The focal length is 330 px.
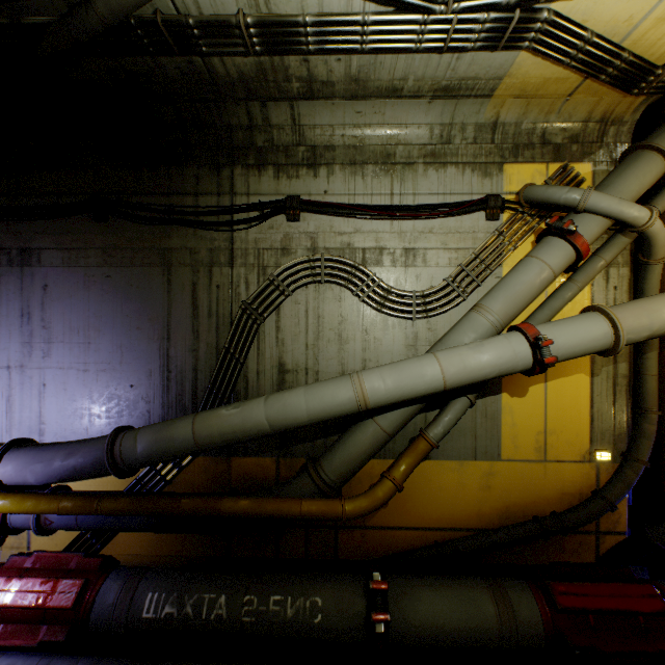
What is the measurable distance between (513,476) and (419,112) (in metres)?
5.58

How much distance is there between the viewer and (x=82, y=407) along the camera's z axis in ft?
17.1

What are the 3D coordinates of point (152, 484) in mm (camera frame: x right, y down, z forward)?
(-2762, 2332, 5094)

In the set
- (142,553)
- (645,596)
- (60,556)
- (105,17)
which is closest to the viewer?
(105,17)

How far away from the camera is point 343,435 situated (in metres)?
4.54

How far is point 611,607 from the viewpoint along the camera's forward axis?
382 cm

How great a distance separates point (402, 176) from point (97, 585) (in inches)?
270

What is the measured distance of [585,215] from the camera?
14.1 feet

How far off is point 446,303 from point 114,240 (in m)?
5.21

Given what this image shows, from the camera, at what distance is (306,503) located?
13.4ft

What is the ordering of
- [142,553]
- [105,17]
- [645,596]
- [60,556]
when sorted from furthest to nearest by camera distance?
[142,553] → [60,556] → [645,596] → [105,17]

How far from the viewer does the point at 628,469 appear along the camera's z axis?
4746 millimetres

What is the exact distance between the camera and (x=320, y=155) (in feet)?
16.7

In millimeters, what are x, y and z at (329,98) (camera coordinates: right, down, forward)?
(-36, -3270, 4641)

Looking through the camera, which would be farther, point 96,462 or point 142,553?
point 142,553

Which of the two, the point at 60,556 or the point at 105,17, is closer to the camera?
the point at 105,17

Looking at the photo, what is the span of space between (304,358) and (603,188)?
465 cm

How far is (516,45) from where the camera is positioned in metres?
3.64

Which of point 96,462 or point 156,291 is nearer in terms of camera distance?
point 96,462

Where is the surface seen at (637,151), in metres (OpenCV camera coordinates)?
(4.02, -2.39, 4.39)

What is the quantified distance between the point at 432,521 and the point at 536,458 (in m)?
1.83

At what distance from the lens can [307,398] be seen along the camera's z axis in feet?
12.8

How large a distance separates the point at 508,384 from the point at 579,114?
406 cm
